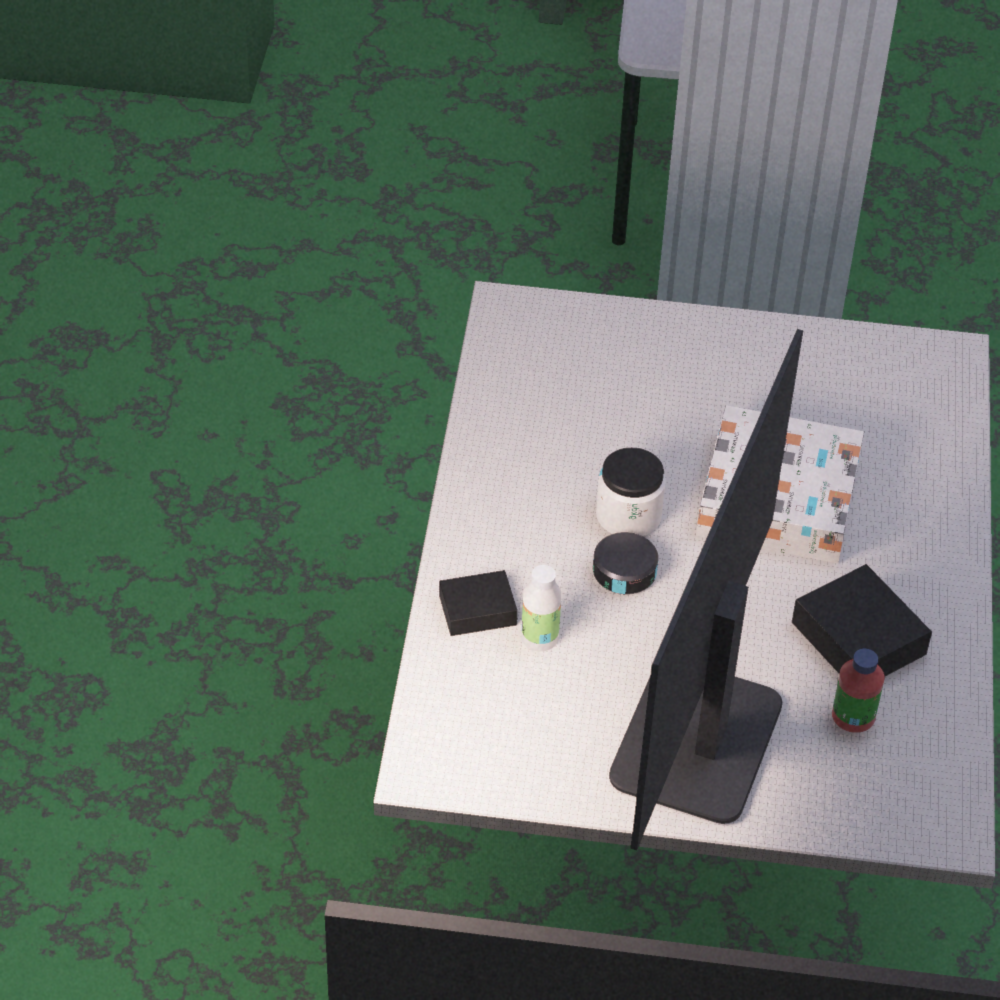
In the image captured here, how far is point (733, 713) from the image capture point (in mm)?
3112

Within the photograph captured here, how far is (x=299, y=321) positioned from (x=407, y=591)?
72.3 centimetres

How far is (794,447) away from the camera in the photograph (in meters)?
3.356

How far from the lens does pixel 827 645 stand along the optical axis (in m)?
3.167

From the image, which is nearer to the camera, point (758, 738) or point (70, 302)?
point (758, 738)

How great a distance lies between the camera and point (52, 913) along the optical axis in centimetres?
393.8

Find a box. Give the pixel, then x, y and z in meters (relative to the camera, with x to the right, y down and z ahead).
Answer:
[477,603], at (-0.029, 0.133, 3.194)

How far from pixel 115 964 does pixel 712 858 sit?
0.969 meters

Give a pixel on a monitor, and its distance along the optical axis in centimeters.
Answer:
(711, 652), 291.9 centimeters

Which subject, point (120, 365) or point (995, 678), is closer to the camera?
point (995, 678)

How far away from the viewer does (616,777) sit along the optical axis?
9.977ft

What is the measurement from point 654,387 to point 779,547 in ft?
1.121

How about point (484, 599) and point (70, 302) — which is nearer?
point (484, 599)

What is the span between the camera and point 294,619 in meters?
4.357

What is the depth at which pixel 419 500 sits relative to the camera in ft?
14.943

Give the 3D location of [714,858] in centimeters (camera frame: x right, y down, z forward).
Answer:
(34.9, 58.3, 404.2)

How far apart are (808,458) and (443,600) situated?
53.9cm

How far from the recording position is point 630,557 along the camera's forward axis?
10.659ft

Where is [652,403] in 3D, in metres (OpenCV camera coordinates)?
(0.214, -0.135, 3.490)
